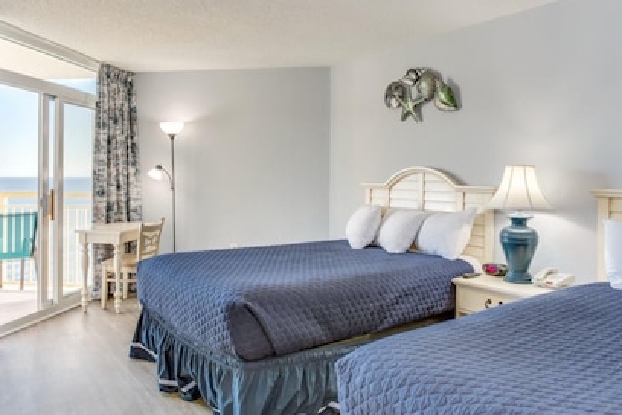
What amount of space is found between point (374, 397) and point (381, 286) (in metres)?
1.24

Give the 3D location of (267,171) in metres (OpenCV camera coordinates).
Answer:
(-0.47, -0.41, 5.10)

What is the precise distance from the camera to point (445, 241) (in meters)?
3.24

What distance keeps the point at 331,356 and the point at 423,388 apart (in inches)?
48.9

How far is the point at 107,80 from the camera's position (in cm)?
484

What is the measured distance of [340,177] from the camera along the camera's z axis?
4839 mm

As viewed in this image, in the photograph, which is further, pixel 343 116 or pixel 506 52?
pixel 343 116

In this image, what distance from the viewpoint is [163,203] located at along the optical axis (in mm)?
5372

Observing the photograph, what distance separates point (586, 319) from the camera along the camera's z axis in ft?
5.89

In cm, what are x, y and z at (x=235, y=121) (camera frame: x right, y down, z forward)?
(-83, -97, 511)

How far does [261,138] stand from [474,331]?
3.78m

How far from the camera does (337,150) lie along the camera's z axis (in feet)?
16.0

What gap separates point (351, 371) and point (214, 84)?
165 inches

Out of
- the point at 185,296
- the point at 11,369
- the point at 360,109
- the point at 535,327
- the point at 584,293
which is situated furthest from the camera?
the point at 360,109

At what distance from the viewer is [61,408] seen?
2.71m

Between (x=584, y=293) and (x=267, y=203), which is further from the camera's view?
(x=267, y=203)

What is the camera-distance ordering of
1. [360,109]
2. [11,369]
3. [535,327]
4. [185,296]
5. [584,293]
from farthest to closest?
1. [360,109]
2. [11,369]
3. [185,296]
4. [584,293]
5. [535,327]

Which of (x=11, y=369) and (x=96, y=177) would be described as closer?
(x=11, y=369)

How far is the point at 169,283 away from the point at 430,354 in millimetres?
1781

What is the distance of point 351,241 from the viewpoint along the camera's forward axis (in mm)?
3715

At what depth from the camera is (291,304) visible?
2.40 metres

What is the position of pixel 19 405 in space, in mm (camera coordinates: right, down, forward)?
(-1614, 1085, 2736)

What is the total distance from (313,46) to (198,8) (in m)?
1.26
